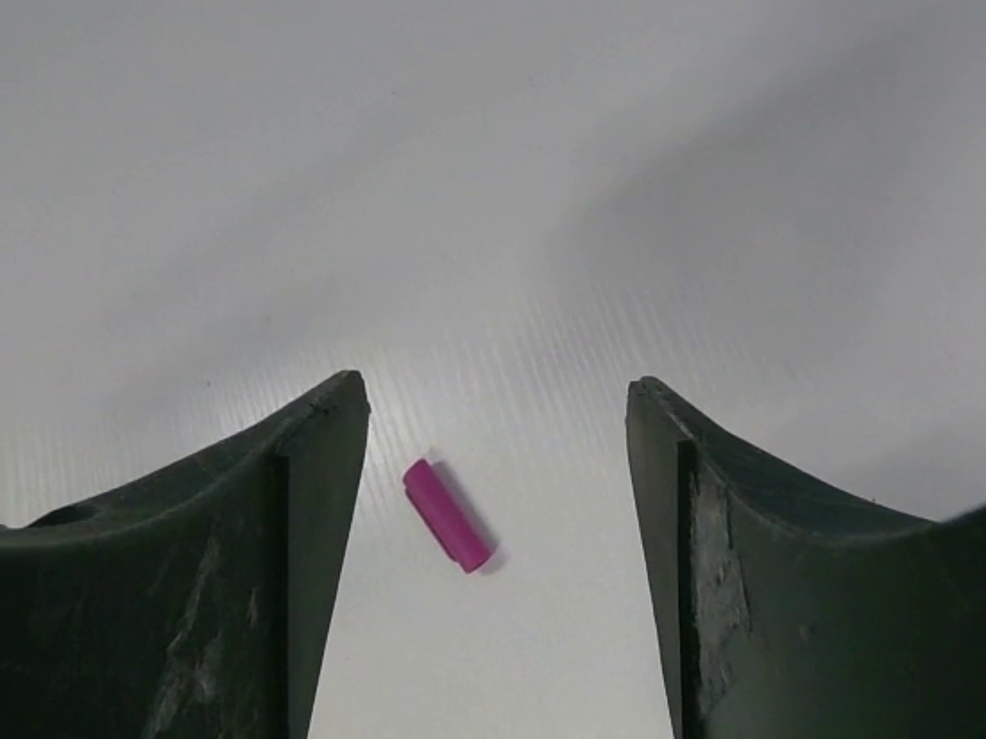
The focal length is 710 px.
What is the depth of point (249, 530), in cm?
9.2
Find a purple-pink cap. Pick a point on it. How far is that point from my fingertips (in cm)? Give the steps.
Where the fingertips would meet: pixel (508, 384), depth ≈ 14.9 cm
Purple-pink cap: pixel (448, 523), depth ≈ 24.4 cm
Ahead = object depth - fingertip depth = 24.4 - 14.9 = 9.5 cm
Right of the fingertips ≈ -2.3 cm
Down from the fingertips ≈ 5.9 cm
Straight-line distance = √(ahead² + right² + down²) = √(9.5² + (-2.3)² + 5.9²) = 11.4 cm
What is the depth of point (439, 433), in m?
0.262
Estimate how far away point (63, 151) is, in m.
0.358
